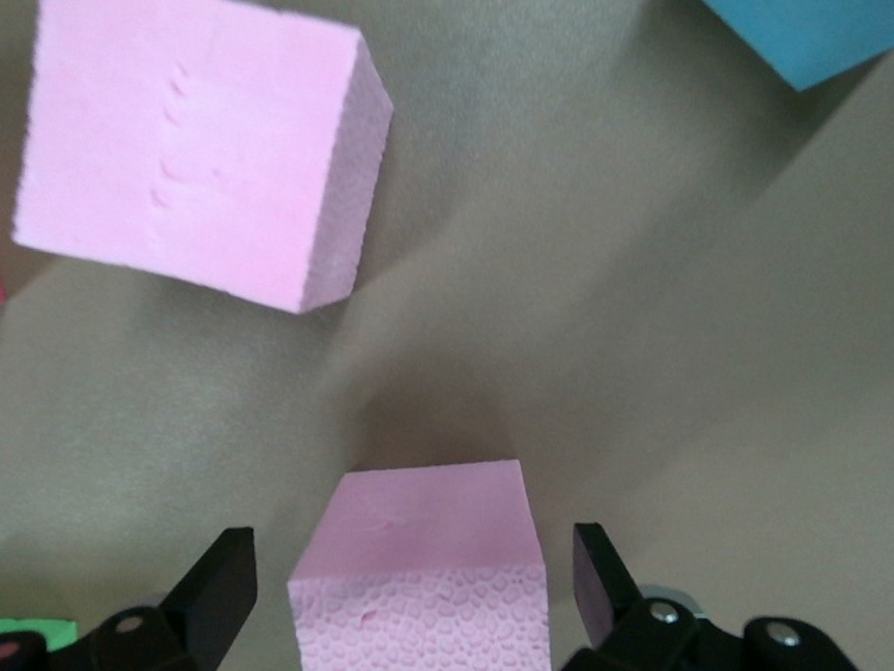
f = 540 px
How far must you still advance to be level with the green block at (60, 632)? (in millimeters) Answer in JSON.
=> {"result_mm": 17}
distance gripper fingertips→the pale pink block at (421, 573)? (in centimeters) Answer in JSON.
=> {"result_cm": 4.3}
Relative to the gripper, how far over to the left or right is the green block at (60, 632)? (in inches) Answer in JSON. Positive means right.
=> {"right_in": -4.9}
